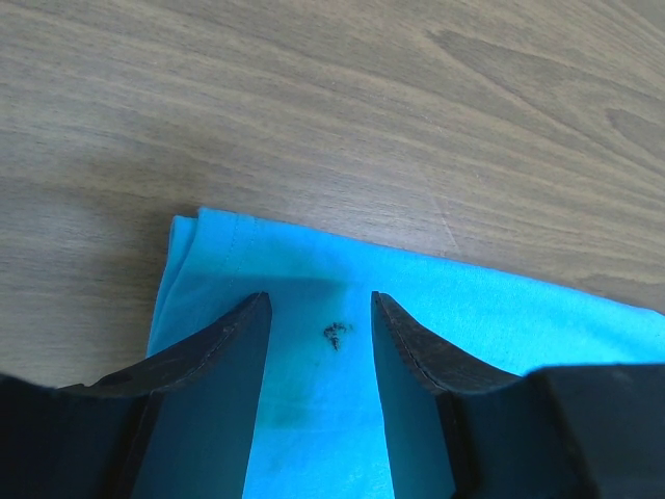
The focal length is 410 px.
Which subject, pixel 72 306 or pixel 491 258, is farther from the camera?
pixel 491 258

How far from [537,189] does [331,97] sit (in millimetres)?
120

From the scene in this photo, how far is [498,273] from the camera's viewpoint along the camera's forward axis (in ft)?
0.629

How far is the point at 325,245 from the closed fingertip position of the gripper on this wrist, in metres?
0.021

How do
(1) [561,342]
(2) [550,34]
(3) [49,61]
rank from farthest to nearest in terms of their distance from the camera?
(1) [561,342], (2) [550,34], (3) [49,61]

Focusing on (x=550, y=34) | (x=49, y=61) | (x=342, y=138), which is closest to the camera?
(x=49, y=61)

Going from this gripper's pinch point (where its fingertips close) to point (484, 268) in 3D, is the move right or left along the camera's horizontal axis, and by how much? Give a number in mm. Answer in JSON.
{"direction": "right", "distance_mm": 75}

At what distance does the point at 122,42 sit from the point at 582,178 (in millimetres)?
224

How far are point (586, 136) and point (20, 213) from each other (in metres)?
0.254

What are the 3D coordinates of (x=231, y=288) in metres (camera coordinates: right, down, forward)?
(-0.036, 0.011, 0.140)

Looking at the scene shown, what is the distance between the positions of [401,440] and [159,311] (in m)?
0.086

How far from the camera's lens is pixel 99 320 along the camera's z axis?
13.2 centimetres

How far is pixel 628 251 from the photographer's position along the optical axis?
245mm

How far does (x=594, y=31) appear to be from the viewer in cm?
21.0

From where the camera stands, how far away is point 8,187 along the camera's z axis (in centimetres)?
11.8

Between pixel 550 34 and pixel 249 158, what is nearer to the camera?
pixel 249 158

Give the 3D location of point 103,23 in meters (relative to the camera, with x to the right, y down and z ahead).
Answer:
(-0.071, -0.071, 0.122)

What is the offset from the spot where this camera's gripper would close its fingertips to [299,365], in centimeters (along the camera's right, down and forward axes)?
(-0.8, 2.7, 1.1)

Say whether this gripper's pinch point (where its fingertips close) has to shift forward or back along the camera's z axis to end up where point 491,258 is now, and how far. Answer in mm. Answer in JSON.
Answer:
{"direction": "forward", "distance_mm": 50}

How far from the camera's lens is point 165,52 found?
0.427 feet

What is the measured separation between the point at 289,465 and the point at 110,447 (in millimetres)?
129

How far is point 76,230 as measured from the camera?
0.414ft

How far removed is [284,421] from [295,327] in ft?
0.126

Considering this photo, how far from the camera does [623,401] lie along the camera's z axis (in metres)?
0.033

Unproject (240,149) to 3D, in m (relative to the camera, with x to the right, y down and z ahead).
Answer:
(-0.034, -0.038, 0.144)

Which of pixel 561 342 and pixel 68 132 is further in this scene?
pixel 561 342

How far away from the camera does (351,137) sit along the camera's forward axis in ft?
0.527
